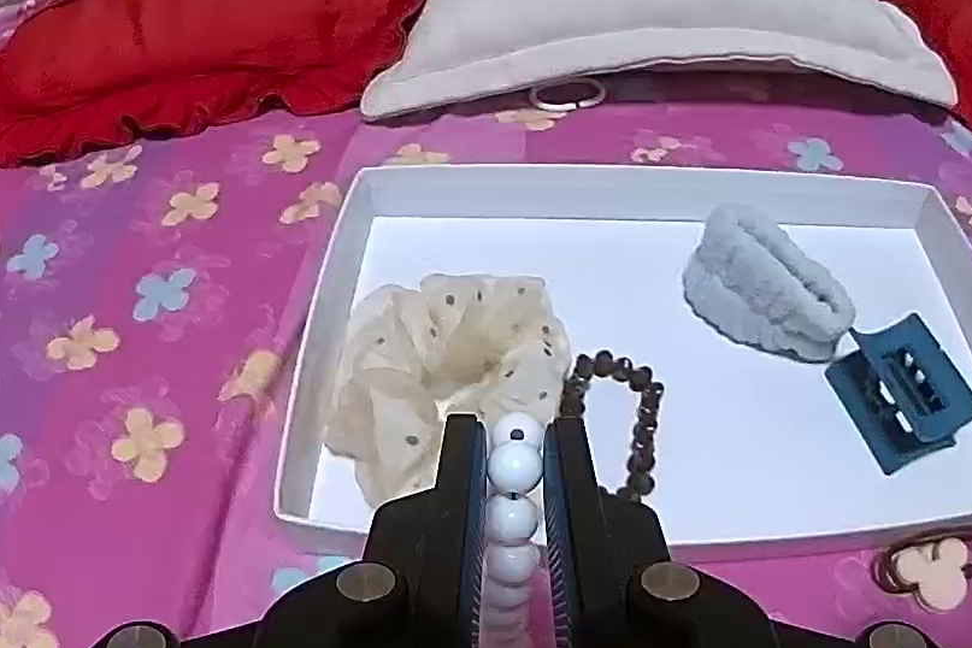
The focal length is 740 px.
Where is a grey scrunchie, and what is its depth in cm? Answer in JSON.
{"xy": [755, 284], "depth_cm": 32.4}
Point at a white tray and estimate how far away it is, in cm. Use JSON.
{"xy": [761, 458], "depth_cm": 30.1}
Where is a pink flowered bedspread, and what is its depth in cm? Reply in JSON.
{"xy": [19, 447], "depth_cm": 30.1}
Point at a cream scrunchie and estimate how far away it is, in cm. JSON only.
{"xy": [434, 349], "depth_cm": 30.9}
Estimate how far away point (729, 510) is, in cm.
28.5
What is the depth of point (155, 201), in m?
0.429
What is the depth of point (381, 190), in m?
0.404
